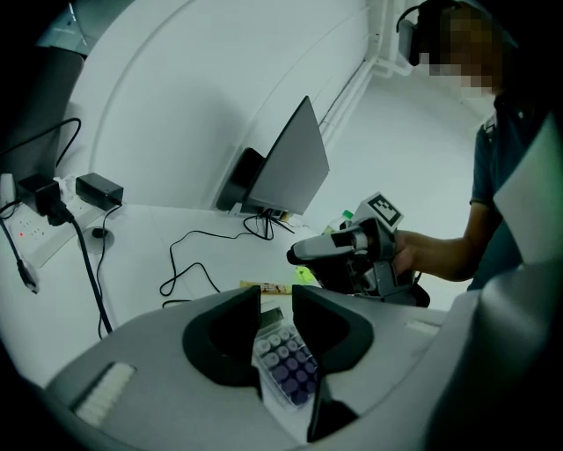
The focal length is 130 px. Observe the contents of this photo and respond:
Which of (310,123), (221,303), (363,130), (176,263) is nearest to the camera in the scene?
(221,303)

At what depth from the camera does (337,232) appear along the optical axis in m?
0.167

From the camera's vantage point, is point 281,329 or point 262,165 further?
point 262,165

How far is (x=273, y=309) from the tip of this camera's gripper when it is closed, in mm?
122

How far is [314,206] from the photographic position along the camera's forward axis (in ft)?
4.060

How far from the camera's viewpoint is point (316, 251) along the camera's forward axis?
0.161m

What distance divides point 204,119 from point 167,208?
0.935 ft

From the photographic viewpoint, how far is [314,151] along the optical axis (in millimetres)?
522

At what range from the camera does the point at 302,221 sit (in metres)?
1.287

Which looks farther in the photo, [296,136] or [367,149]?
[367,149]

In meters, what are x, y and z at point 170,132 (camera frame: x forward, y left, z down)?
(0.250, 0.294, -0.245)

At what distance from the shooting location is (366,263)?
172 mm

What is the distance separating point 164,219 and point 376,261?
1.386 feet

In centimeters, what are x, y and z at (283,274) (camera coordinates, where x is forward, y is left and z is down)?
(35.6, -0.9, 14.0)

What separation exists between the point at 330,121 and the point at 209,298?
1.218 m

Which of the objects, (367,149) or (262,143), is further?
(367,149)

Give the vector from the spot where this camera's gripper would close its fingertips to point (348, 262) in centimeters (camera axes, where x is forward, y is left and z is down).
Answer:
(8.9, -10.4, 0.9)

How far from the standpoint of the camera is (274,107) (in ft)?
1.599

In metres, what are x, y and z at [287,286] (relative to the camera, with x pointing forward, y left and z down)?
(0.300, -0.016, 0.150)

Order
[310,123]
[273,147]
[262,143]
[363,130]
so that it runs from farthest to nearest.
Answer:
[363,130] → [262,143] → [310,123] → [273,147]

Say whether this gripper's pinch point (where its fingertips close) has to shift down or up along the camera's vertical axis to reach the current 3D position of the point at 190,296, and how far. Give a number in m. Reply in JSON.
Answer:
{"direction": "down", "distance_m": 0.053}

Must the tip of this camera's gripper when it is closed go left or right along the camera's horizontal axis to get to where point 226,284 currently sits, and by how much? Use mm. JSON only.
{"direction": "left", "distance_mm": 106}

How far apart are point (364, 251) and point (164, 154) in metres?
0.502

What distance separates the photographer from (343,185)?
1.120m

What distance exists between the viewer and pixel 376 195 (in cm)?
19.1

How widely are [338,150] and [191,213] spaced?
4.219 feet

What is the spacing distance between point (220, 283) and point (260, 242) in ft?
0.802
